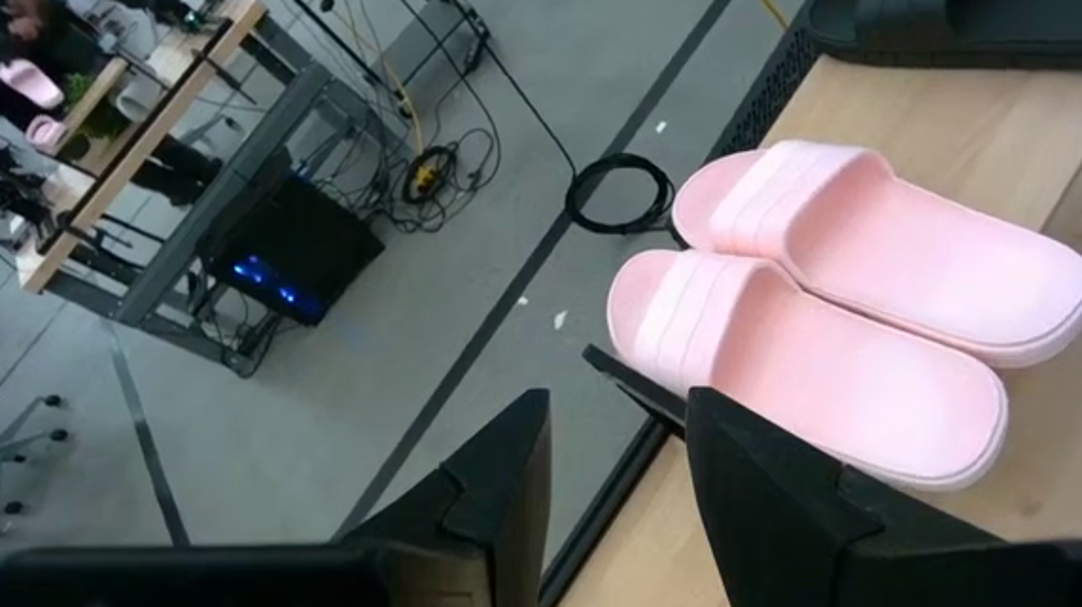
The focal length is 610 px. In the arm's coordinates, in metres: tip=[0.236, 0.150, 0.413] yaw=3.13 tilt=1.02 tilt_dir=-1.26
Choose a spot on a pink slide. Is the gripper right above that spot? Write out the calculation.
Pink slide: at (886, 398)
Going straight down, the gripper lands at: (821, 598)
Offset right in the image ≈ 0.055 m
Offset up in the image ≈ 0.092 m
Image right, in the arm's axes = (cos(yaw), sin(yaw)) = (cos(3.13), sin(3.13)) = (-1.000, 0.012)
Image up, in the arm's axes = (-sin(yaw), cos(yaw)) = (-0.012, -1.000)
Move = offset right × image right + offset up × image up = 0.055 × (-1.000, 0.012) + 0.092 × (-0.012, -1.000) = (-0.056, -0.091) m
New position = tip + move = (0.236, 0.150) + (-0.056, -0.091) = (0.180, 0.059) m
Distance to move = √((-0.056)² + (-0.091)²) = 0.107 m
Lined up (within 0.02 m)? 0.107 ≥ 0.02, so no
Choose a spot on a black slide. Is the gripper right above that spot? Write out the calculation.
Black slide: at (920, 10)
Going straight down, the gripper lands at: (821, 598)
Offset right in the image ≈ 0.149 m
Offset up in the image ≈ 0.346 m
Image right, in the arm's axes = (cos(yaw), sin(yaw)) = (cos(3.13), sin(3.13)) = (-1.000, 0.012)
Image up, in the arm's axes = (-sin(yaw), cos(yaw)) = (-0.012, -1.000)
Move = offset right × image right + offset up × image up = 0.149 × (-1.000, 0.012) + 0.346 × (-0.012, -1.000) = (-0.153, -0.344) m
New position = tip + move = (0.236, 0.150) + (-0.153, -0.344) = (0.083, -0.194) m
Distance to move = √((-0.153)² + (-0.344)²) = 0.376 m
Lined up (within 0.02 m)? 0.376 ≥ 0.02, so no
